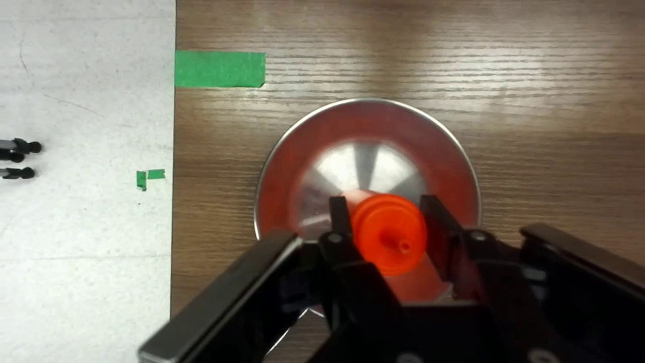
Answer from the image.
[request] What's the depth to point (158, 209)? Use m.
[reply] In camera coordinates, point (158, 209) has a depth of 0.922 metres.
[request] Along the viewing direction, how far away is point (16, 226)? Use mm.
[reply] From where the picture was taken, point (16, 226) is about 910 millimetres away.
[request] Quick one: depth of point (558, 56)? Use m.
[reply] The distance from the camera to point (558, 56) is 0.254 metres.
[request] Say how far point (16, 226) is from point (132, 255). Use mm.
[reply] The Euclidean distance from point (16, 226) to point (132, 255) measures 289 millimetres.
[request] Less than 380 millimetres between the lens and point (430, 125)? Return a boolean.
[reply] True
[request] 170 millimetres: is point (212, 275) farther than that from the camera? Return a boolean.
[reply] True
